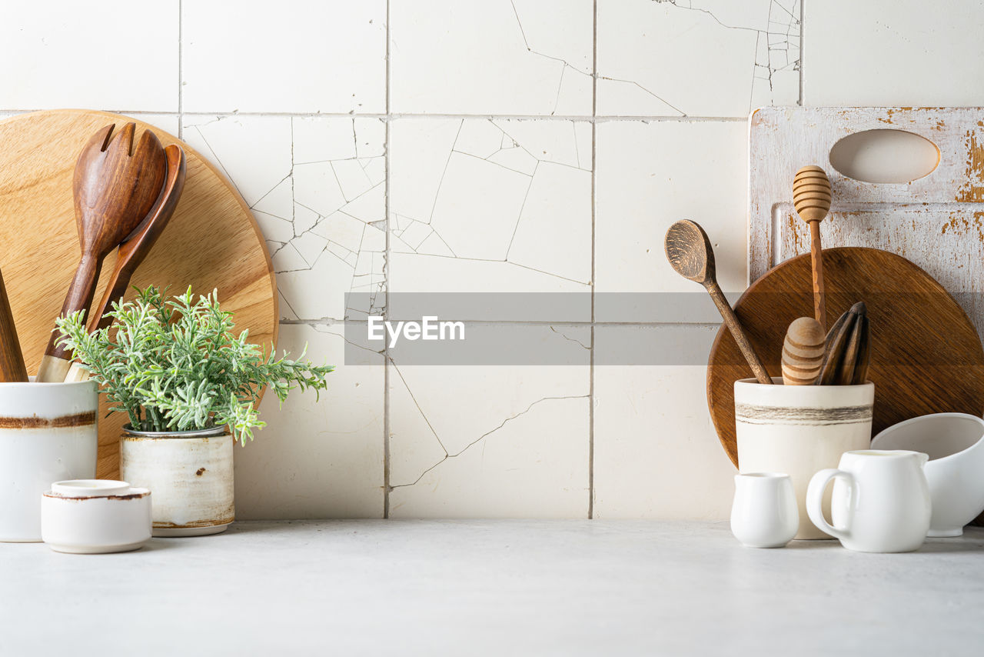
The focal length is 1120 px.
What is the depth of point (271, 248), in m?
0.95
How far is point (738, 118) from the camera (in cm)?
95.1
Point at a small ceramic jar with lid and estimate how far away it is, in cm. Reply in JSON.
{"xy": [95, 516], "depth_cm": 79.5}
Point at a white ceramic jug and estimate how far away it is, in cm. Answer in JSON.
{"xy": [875, 501], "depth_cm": 80.9}
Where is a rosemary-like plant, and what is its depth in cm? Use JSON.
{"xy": [183, 364], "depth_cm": 84.1}
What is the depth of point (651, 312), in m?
0.95
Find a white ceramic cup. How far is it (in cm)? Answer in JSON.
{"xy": [800, 431], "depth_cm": 83.9}
